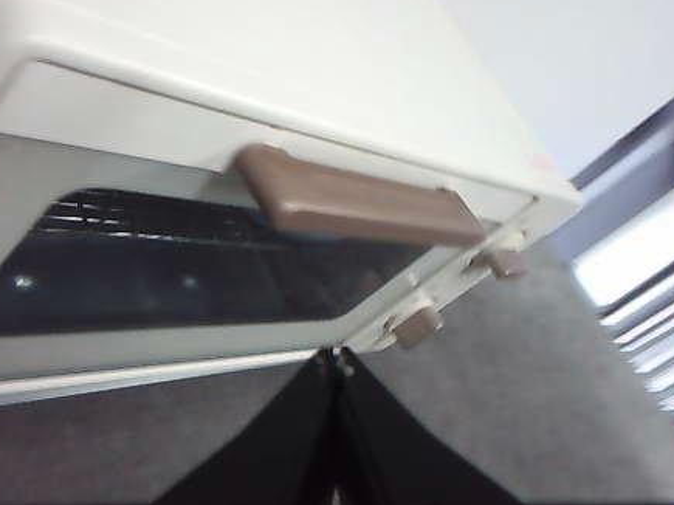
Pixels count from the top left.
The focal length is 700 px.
Is point column 282, row 445 nearer the camera than point column 34, row 103, or is it the reverse?
A. point column 34, row 103 B. point column 282, row 445
B.
Is point column 451, row 211 nearer the camera than point column 296, row 352, or is it the reverse?
A. point column 296, row 352 B. point column 451, row 211
B.
Is point column 419, row 81 nearer the camera than point column 385, row 419, or is it the reverse?
A. point column 385, row 419 B. point column 419, row 81
A.
Depth of point column 0, row 423 from the viewer?
A. 324mm B. 649mm
A.
So how far is point column 451, row 211 from point column 282, row 445?
A. 230mm B. 366mm C. 582mm
A.
